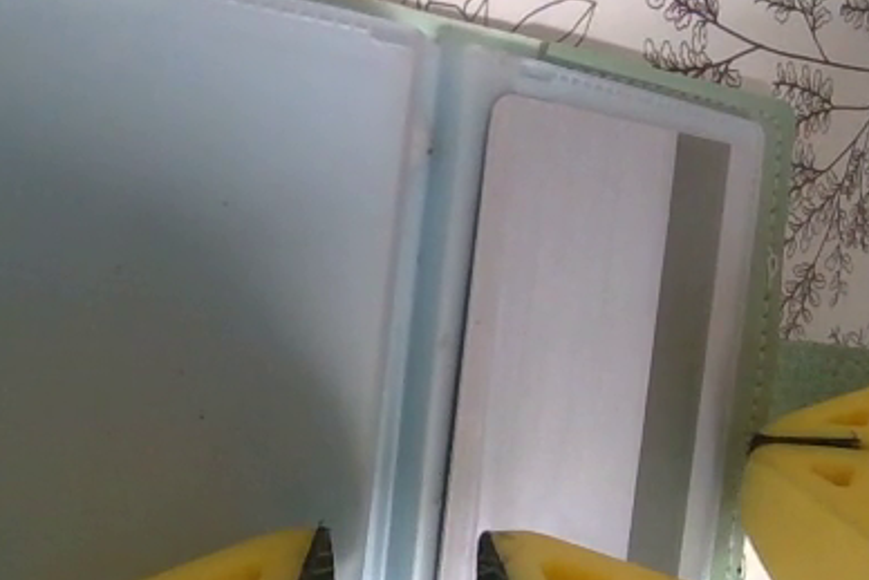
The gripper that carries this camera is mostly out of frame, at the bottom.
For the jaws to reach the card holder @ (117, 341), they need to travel 1.1 inches left, 1.0 inches up and 0.2 inches forward.
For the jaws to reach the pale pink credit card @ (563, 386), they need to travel 0.9 inches right, 0.1 inches up and 1.3 inches forward.
